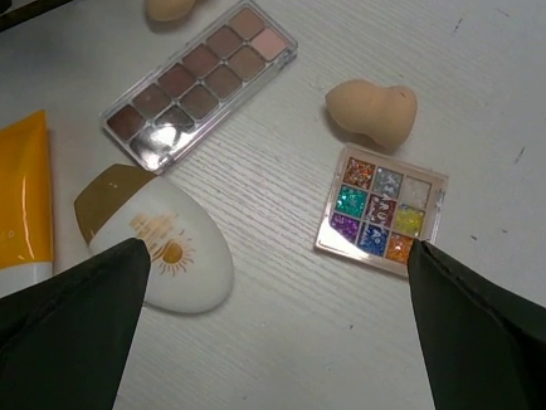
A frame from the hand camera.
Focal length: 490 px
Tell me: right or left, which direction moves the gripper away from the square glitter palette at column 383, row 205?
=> left
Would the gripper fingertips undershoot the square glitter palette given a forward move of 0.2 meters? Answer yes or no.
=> no
